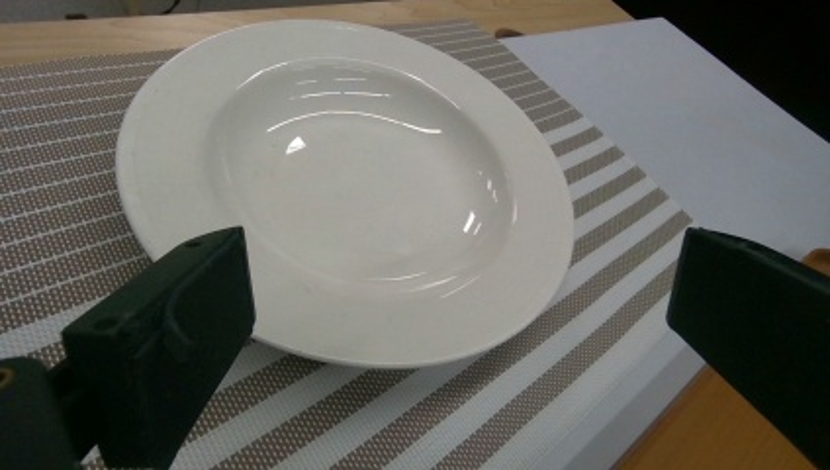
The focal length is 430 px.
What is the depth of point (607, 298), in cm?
24.2
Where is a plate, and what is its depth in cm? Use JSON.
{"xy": [316, 132], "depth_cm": 23.9}
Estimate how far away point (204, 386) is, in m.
0.072
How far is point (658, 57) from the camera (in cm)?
46.7
